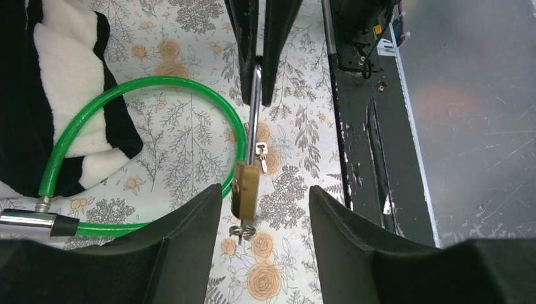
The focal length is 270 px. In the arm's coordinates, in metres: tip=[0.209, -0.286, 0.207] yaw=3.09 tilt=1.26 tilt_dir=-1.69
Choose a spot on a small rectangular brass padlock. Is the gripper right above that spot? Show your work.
Small rectangular brass padlock: pixel (245, 189)
Where the gripper would land: (235, 229)
Offset right in the picture ≈ -0.013 m, ignoring height (the point only appears right of the landing spot because of the viewpoint)
Offset up in the picture ≈ -0.006 m, ignoring height (the point only appears above the landing spot because of the viewpoint)
Picture right, in the arm's axes = (cos(yaw), sin(yaw)) = (cos(3.09), sin(3.09)) = (-0.999, 0.052)
Picture up, in the arm's axes = (-sin(yaw), cos(yaw)) = (-0.052, -0.999)
Move = offset right × picture right + offset up × picture up = -0.013 × (-0.999, 0.052) + (-0.006) × (-0.052, -0.999) = (0.013, 0.005) m
New position = tip + move = (0.209, -0.286) + (0.013, 0.005) = (0.222, -0.281) m
Length of the move = √(0.013² + 0.005²) = 0.014 m
Lined up (within 0.02 m)? 0.014 < 0.02, so yes
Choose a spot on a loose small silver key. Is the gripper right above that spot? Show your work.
Loose small silver key: pixel (261, 150)
Where the gripper would land: (235, 229)
Offset right in the picture ≈ 0.029 m
Offset up in the picture ≈ 0.101 m
Picture right, in the arm's axes = (cos(yaw), sin(yaw)) = (cos(3.09), sin(3.09)) = (-0.999, 0.052)
Picture up, in the arm's axes = (-sin(yaw), cos(yaw)) = (-0.052, -0.999)
Move = offset right × picture right + offset up × picture up = 0.029 × (-0.999, 0.052) + 0.101 × (-0.052, -0.999) = (-0.034, -0.099) m
New position = tip + move = (0.209, -0.286) + (-0.034, -0.099) = (0.175, -0.385) m
Length of the move = √((-0.034)² + (-0.099)²) = 0.105 m
Lined up (within 0.02 m)? 0.105 ≥ 0.02, so no
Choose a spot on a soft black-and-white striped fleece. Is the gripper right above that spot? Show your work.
Soft black-and-white striped fleece: pixel (63, 76)
Where the gripper would land: (235, 229)
Offset right in the picture ≈ -0.195 m
Offset up in the picture ≈ 0.144 m
Picture right, in the arm's axes = (cos(yaw), sin(yaw)) = (cos(3.09), sin(3.09)) = (-0.999, 0.052)
Picture up, in the arm's axes = (-sin(yaw), cos(yaw)) = (-0.052, -0.999)
Move = offset right × picture right + offset up × picture up = -0.195 × (-0.999, 0.052) + 0.144 × (-0.052, -0.999) = (0.187, -0.154) m
New position = tip + move = (0.209, -0.286) + (0.187, -0.154) = (0.396, -0.440) m
Length of the move = √(0.187² + (-0.154)²) = 0.242 m
Lined up (within 0.02 m)? 0.242 ≥ 0.02, so no
